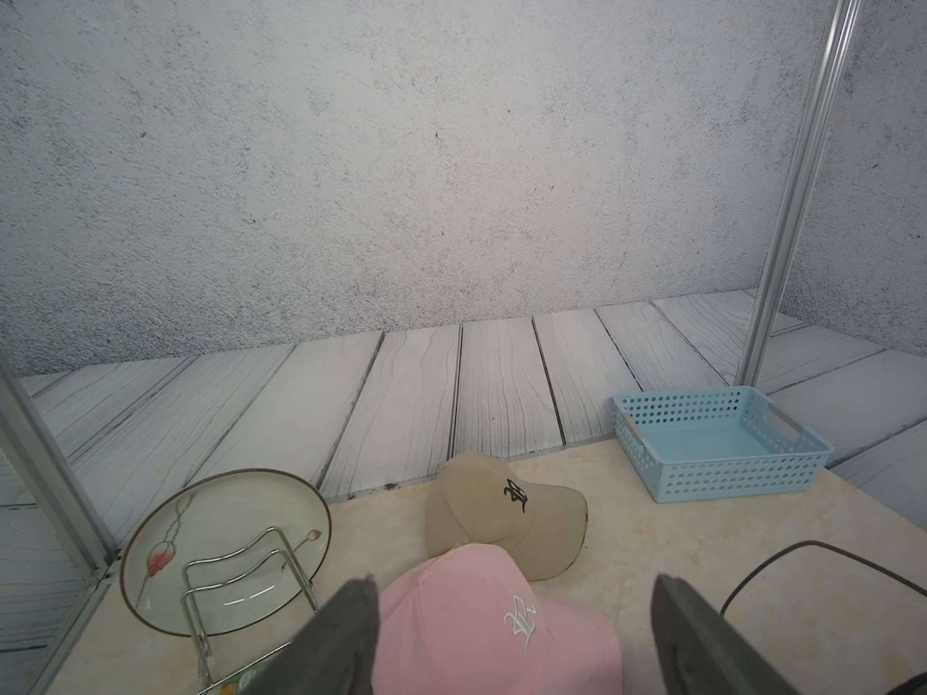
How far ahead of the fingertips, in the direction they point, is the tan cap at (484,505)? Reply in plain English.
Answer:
Along the gripper's pointing direction, the tan cap at (484,505) lies ahead of the fingertips by 0.313 metres.
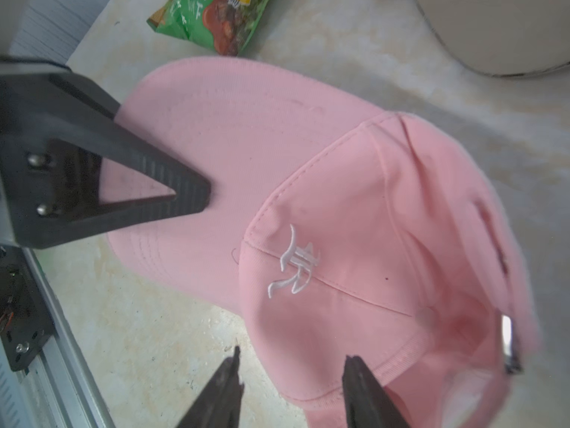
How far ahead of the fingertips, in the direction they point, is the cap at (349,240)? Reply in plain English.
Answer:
Along the gripper's pointing direction, the cap at (349,240) lies ahead of the fingertips by 0.078 metres.
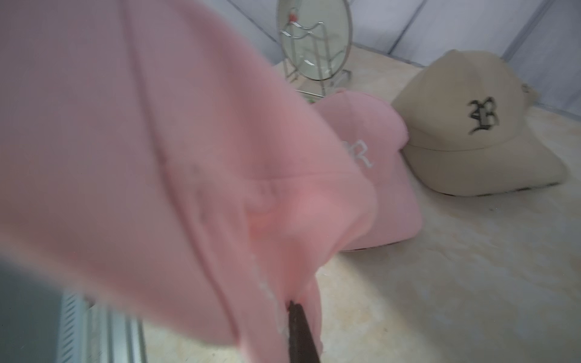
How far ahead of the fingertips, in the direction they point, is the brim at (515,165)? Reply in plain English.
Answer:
Along the gripper's pointing direction, the brim at (515,165) lies ahead of the fingertips by 0.178 metres.
